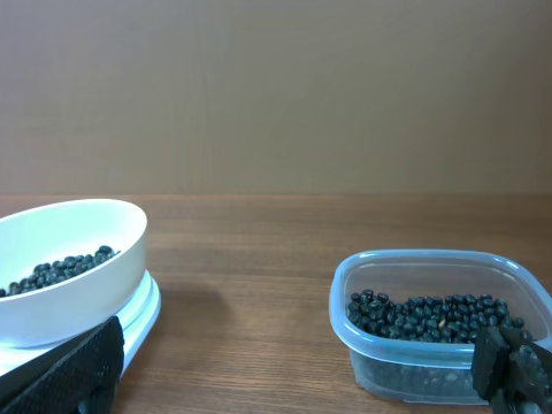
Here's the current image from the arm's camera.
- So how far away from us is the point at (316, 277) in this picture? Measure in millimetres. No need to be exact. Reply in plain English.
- The point at (316, 277) sits about 424mm away.
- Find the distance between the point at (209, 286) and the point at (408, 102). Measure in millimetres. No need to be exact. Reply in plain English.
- I'd say 386mm.
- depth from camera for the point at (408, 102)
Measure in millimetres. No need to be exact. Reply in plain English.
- I'd estimate 545mm.
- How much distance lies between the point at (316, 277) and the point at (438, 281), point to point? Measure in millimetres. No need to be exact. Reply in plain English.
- Approximately 142mm.
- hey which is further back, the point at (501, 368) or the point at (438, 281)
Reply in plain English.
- I'd go with the point at (438, 281).
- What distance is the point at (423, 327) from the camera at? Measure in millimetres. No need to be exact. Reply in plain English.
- 302mm or so.
